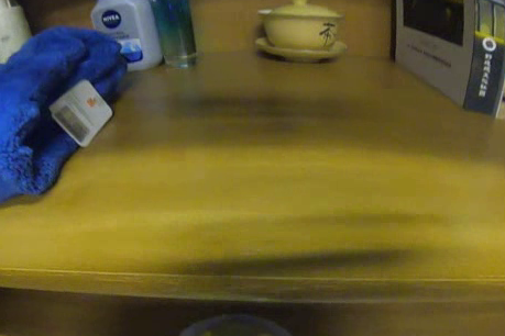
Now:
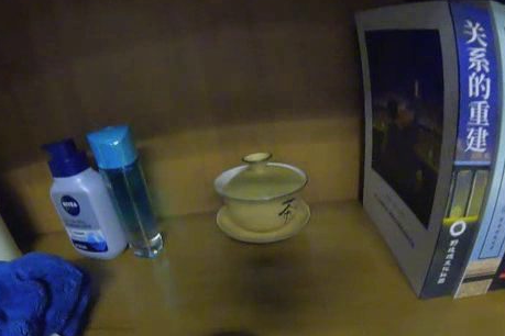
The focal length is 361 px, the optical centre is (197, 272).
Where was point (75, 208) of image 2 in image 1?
[116, 20]
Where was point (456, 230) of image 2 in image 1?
[488, 45]
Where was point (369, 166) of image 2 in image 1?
[400, 25]
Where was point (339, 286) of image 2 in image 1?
[383, 93]
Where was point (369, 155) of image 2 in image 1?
[400, 17]
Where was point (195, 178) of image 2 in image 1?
[235, 18]
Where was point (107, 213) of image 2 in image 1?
[147, 26]
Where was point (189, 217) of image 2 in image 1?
[227, 52]
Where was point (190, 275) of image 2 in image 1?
[229, 80]
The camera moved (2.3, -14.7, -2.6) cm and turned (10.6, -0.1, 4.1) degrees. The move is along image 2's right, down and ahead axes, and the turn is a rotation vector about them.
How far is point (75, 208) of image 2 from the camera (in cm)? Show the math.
In image 1: (116, 20)
Lens distortion: too large to triangulate
Depth by eye ≈ 34.3 cm
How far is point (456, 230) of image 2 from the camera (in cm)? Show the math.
In image 1: (488, 45)
Lens distortion: too large to triangulate
Depth by eye ≈ 20.4 cm
